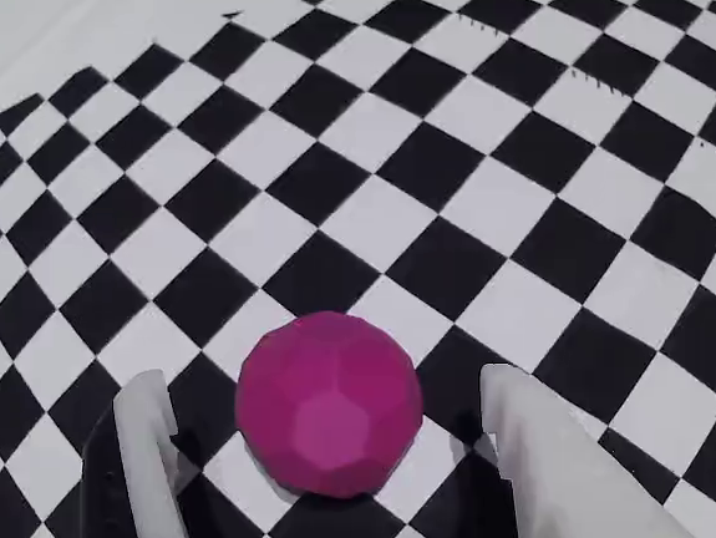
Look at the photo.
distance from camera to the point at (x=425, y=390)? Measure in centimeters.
Depth: 14.0 centimeters.
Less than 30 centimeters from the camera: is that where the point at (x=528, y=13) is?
Yes
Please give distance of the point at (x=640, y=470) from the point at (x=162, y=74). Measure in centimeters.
About 17.7 centimeters, straight-line.
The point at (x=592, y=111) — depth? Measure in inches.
That's 6.6 inches.
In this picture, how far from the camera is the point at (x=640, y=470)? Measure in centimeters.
It's 12.4 centimeters away.
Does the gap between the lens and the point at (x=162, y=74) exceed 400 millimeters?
No
